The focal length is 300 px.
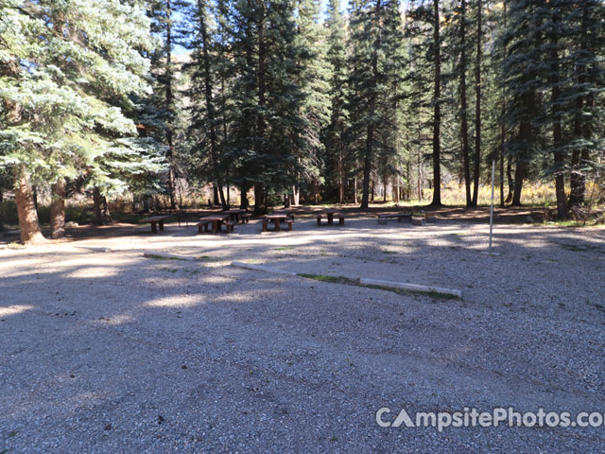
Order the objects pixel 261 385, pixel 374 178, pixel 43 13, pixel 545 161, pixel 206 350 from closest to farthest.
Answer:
pixel 261 385, pixel 206 350, pixel 43 13, pixel 545 161, pixel 374 178

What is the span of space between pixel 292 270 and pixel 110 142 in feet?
30.4

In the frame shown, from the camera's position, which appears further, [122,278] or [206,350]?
[122,278]

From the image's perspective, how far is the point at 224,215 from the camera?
46.1ft

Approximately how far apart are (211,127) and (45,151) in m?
11.2

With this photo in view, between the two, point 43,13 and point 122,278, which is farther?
point 43,13

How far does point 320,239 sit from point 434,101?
14.2m

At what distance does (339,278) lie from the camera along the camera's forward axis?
19.7 feet

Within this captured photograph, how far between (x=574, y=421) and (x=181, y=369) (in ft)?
11.5

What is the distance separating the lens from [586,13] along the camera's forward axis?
11900mm

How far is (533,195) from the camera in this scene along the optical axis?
23.1 m

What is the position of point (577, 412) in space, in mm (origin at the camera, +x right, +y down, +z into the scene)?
(2262, 1529, 2459)

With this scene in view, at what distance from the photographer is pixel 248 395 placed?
8.89ft

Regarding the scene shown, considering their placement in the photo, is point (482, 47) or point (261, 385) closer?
point (261, 385)

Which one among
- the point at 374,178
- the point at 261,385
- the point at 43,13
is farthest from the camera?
the point at 374,178

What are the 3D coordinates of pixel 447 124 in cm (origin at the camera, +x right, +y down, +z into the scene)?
(1209, -855, 2499)

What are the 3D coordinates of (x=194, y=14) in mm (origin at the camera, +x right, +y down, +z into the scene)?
(-6870, -13486, 19254)

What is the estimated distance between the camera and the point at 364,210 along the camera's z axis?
67.1ft

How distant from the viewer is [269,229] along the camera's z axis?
13.5m

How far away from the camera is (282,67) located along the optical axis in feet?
55.0

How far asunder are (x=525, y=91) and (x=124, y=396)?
1686cm

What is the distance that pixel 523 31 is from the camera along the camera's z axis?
13380 millimetres

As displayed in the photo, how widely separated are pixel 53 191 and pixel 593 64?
71.7ft
